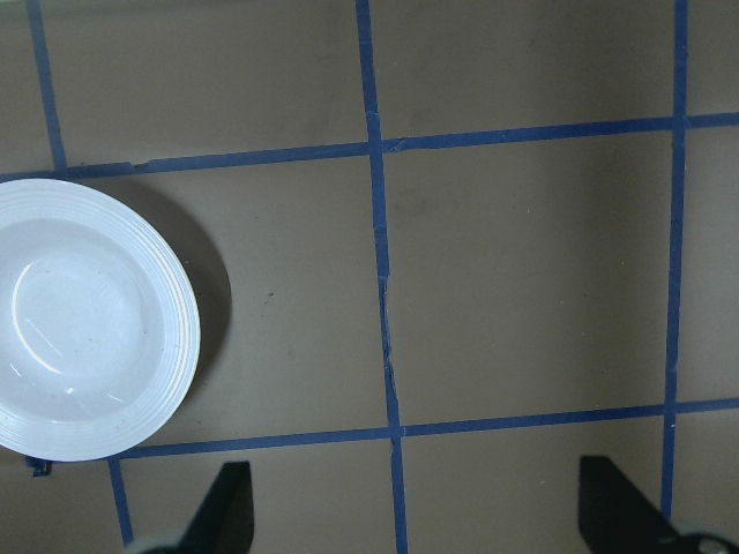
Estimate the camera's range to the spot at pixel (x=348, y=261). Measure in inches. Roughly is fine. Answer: The spot at pixel (x=348, y=261) sits about 17 inches away.
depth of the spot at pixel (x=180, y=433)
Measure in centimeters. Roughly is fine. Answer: Roughly 46 centimeters from the viewpoint.
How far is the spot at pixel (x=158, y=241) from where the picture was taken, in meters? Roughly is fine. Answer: That's 0.39 meters.
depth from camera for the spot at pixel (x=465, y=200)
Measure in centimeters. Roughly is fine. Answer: Looks like 43 centimeters.
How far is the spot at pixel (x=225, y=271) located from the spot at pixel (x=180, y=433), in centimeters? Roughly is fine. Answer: My estimate is 15 centimeters.
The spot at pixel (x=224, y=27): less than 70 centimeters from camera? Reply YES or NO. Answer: YES
